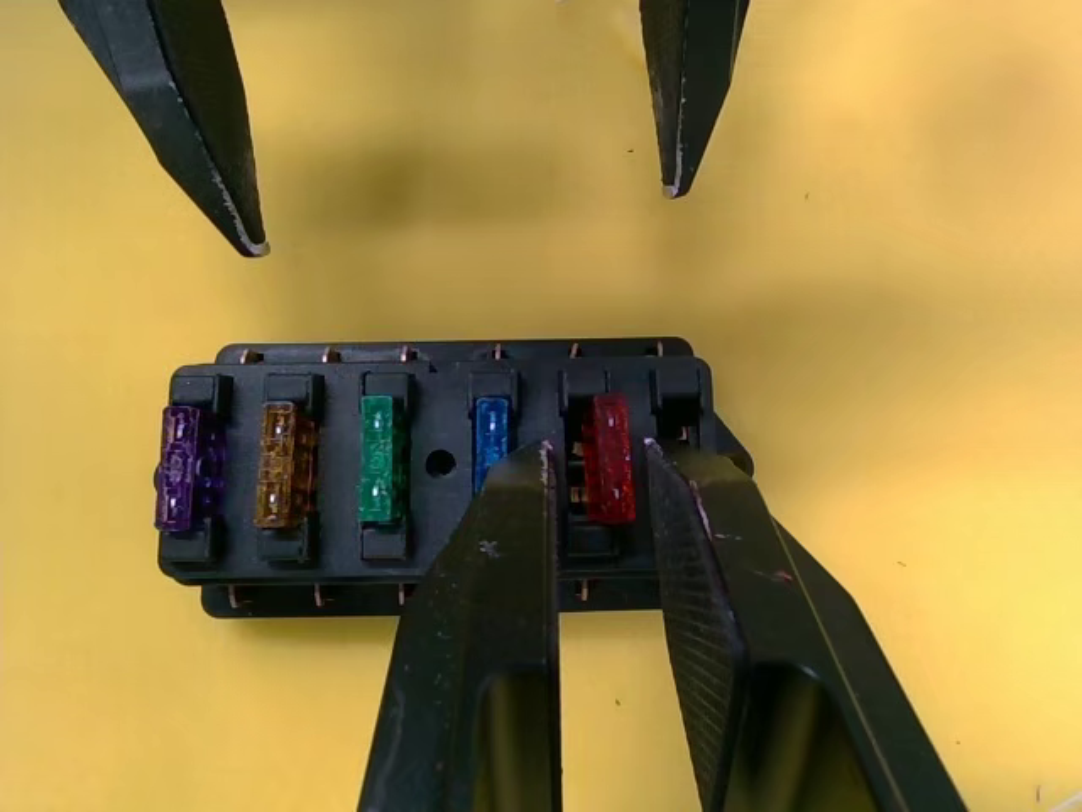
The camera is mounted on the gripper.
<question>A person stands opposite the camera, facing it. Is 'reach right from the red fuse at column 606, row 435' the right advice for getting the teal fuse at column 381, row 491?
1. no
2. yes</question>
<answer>2. yes</answer>
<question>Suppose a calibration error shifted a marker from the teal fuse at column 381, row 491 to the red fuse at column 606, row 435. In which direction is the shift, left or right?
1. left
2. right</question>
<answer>2. right</answer>
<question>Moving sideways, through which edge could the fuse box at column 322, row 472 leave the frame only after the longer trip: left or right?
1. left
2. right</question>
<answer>2. right</answer>
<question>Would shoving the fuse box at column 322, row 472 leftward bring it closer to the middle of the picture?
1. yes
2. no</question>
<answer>2. no</answer>
